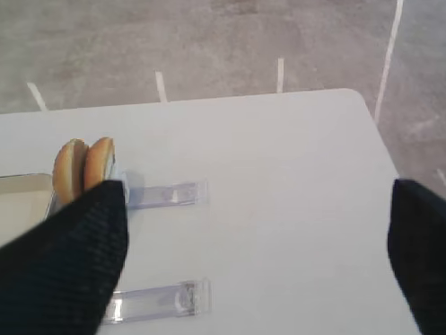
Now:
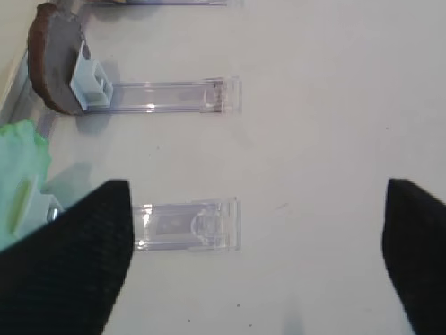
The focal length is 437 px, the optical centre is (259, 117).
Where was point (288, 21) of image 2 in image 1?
[245, 215]
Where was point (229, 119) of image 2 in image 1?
[200, 320]
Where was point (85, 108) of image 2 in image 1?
hidden
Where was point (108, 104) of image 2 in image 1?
hidden
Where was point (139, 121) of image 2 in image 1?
[125, 330]
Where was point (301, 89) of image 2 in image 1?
[259, 283]
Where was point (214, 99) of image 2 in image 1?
[187, 300]
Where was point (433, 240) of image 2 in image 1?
on the gripper
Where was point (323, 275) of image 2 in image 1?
out of view
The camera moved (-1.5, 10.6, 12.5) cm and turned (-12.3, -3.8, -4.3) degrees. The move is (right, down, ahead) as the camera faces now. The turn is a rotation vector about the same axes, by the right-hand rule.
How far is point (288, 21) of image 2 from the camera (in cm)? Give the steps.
Match in image 1: (245, 215)
Lens distortion: small
With the camera's turn undone = (245, 215) rotated by (12.3, 3.8, 4.3) degrees = (270, 119)
Shift in y = 119 − 21 = 98 px
Pixels from centre = 119 − 117 = 2 px
Depth = (focal length × move down − pixels from centre × move ahead) ÷ shift = (437 × 10.6 − 2 × 12.5) ÷ 98 = (4632.2 − 25) ÷ 98 = 4607.2 ÷ 98 = 47.0 cm
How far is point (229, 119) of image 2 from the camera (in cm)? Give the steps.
Match in image 1: (200, 320)
Lens distortion: small
With the camera's turn undone = (200, 320) rotated by (12.3, 3.8, 4.3) degrees = (222, 210)
Shift in y = 210 − 119 = 91 px
Pixels from centre = 210 − 117 = 93 px
Depth = (focal length × move down − pixels from centre × move ahead) ÷ shift = (437 × 10.6 − 93 × 12.5) ÷ 91 = (4632.2 − 1162.5) ÷ 91 = 3469.7 ÷ 91 = 38.1 cm
